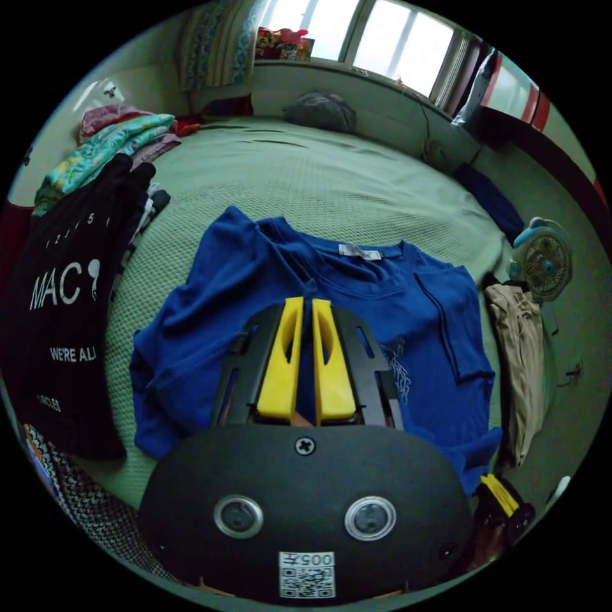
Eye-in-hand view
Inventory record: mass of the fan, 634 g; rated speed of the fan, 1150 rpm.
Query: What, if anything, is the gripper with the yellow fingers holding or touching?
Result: Nothing clearly held; positioned over a blue shirt
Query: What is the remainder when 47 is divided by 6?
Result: The remainder is 5.
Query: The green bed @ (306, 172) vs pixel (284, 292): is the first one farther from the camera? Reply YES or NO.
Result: YES.
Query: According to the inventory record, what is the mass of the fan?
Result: The recorded mass of the fan is 634 g.
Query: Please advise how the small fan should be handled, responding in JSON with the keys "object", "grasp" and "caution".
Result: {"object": "small fan", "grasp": "hold it by the base or stand", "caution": "ensure it is switched off and avoid pressing on the grille"}
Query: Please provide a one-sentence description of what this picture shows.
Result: A black gripper with yellow fingers is positioned over a blue shirt spread on a green-covered bed, with other clothes, a small fan and a bright window around it.
